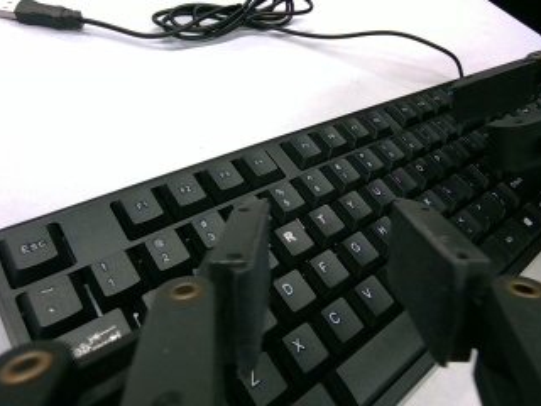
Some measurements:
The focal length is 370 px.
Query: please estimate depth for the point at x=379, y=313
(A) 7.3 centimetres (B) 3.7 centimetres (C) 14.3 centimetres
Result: (C) 14.3 centimetres
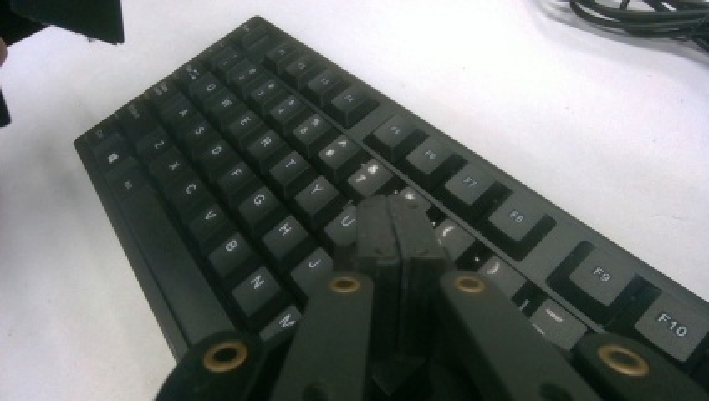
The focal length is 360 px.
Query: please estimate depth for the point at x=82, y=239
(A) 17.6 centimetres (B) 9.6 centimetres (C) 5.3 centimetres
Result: (A) 17.6 centimetres
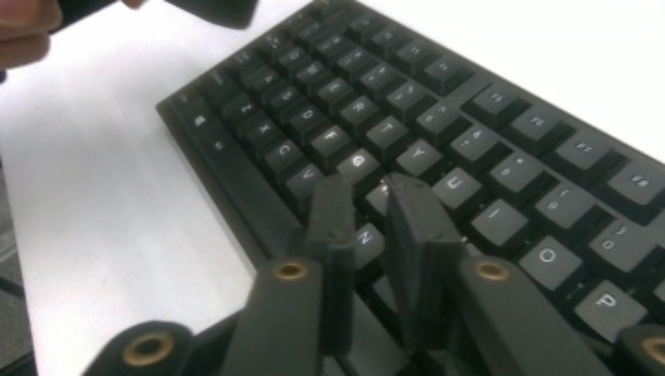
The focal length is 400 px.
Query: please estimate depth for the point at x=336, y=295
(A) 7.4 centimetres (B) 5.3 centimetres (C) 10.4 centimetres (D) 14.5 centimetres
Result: (A) 7.4 centimetres
